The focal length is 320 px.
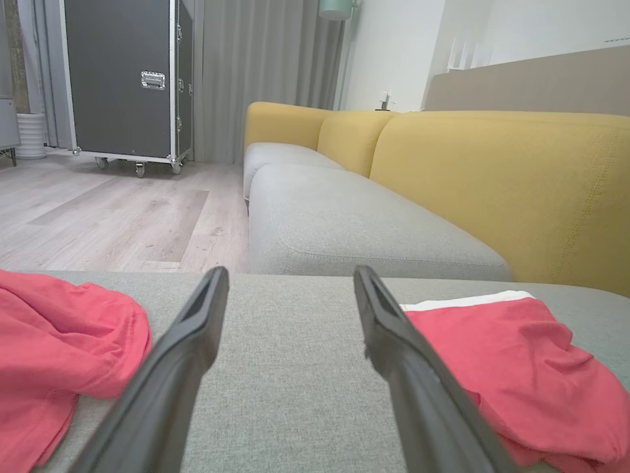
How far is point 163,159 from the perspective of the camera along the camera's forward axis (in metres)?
2.34

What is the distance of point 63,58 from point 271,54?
191.0cm

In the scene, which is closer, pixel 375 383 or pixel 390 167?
pixel 375 383

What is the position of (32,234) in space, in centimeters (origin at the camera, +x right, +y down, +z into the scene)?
(-116.6, -1.2, 121.4)

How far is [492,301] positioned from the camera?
12.59 inches

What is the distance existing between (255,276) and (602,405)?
353 millimetres

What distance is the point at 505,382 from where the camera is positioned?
0.752 ft

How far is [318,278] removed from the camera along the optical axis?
44.8 centimetres

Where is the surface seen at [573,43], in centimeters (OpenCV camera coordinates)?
(102.4, -76.8, 132.8)

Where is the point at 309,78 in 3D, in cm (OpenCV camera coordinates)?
(-6.1, -167.1, 346.1)

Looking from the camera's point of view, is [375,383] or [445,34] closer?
[375,383]

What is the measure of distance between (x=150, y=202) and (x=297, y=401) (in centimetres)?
188.9

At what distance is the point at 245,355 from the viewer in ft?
0.85

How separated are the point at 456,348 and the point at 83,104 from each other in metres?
2.70

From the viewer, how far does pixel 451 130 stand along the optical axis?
1124 mm

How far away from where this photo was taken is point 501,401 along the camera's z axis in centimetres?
21.8

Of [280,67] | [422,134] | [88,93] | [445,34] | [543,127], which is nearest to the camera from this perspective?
[543,127]

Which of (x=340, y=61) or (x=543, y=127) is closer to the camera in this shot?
(x=543, y=127)

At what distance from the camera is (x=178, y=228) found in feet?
4.96

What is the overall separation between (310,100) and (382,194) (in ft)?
8.91

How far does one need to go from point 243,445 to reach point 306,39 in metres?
3.81

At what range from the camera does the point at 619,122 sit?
0.68m

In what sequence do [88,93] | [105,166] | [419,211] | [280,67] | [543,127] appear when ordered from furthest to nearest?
[280,67]
[105,166]
[88,93]
[419,211]
[543,127]
